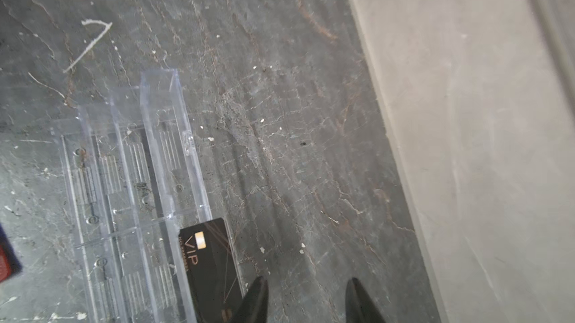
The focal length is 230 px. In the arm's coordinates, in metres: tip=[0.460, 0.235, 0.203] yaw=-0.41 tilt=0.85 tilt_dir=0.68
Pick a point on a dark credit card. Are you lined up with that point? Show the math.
Dark credit card: at (209, 263)
Spot straight below the gripper: (227, 249)
Error right in the picture ≈ -0.028 m
Error up in the picture ≈ -0.001 m
Picture right, in the arm's axes = (cos(yaw), sin(yaw)) = (cos(-0.41), sin(-0.41)) = (0.917, -0.399)
Picture up, in the arm's axes = (-sin(yaw), cos(yaw)) = (0.399, 0.917)
Move = error right * picture right + error up * picture up = -0.028 * (0.917, -0.399) + (-0.001) * (0.399, 0.917) = (-0.026, 0.010) m
Goal = tip + move = (0.460, 0.235) + (-0.026, 0.010) = (0.434, 0.245) m
Length of the move = sqrt((-0.026)^2 + 0.010^2) = 0.028 m
Lined up (within 0.02 m)? 0.028 >= 0.02, so no
